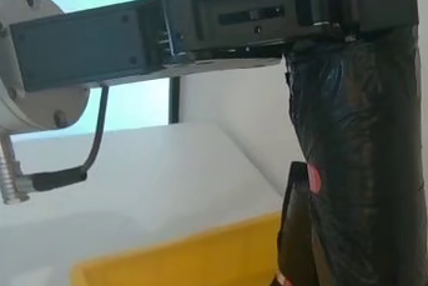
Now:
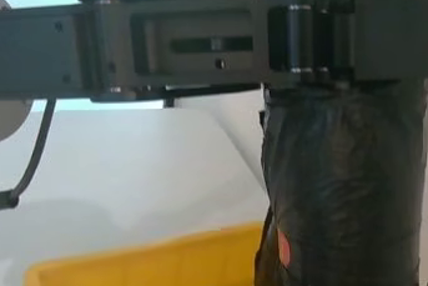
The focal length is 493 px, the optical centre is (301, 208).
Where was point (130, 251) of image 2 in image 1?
[163, 245]
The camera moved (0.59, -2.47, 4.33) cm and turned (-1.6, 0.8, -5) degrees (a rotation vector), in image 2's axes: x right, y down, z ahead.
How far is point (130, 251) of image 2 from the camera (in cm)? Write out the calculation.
In image 1: (163, 245)
Lens distortion: small
With the camera's turn undone = (163, 245) rotated by (1.6, -0.8, 5) degrees = (154, 219)
Shift in y = 219 - 251 = -32 px
Pixels from centre = 219 - 208 = 11 px
Depth = (focal length * move down - pixels from centre * move ahead) / shift = (493 * (-2.47) - 11 * 4.33) / (-32) = (-1217.71 - 47.63) / (-32) = -1265.34 / (-32) = 39.5 cm
